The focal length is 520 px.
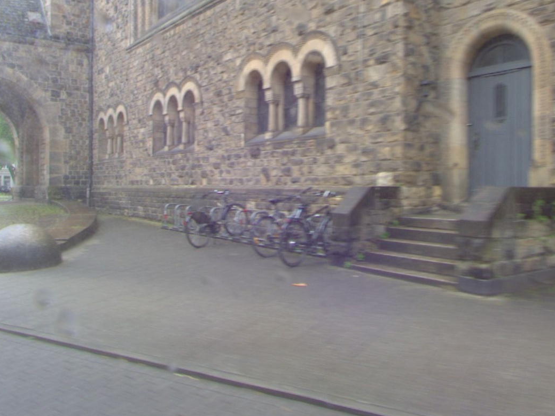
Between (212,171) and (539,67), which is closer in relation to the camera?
(539,67)

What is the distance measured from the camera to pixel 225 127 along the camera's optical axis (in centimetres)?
1311

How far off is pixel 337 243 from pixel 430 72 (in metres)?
3.36

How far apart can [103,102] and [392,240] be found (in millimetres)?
15495

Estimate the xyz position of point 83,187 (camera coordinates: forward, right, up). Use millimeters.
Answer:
(21153, -8002, 805)

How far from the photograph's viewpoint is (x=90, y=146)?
21.3 metres

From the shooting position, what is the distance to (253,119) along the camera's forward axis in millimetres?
12603

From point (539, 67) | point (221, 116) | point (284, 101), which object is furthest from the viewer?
point (221, 116)

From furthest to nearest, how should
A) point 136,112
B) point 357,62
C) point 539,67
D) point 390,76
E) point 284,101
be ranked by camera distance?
point 136,112
point 284,101
point 357,62
point 390,76
point 539,67

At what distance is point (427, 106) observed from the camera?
8.94 metres

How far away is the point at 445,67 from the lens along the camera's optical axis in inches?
365

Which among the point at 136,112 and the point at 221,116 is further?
the point at 136,112

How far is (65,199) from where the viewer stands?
20637mm

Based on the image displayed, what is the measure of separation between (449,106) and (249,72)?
16.2 ft

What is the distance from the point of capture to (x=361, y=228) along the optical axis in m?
8.17

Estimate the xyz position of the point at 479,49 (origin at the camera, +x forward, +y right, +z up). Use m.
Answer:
(9.03, 3.45, 2.62)

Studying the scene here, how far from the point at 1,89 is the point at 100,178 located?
6393 mm

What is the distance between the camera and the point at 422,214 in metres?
9.08

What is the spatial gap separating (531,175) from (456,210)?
52.1 inches

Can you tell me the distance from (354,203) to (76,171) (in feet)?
52.6

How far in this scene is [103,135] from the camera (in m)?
20.9

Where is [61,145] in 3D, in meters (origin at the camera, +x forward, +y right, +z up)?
(20.66, -8.74, 2.43)

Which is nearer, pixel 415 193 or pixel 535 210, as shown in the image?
pixel 535 210
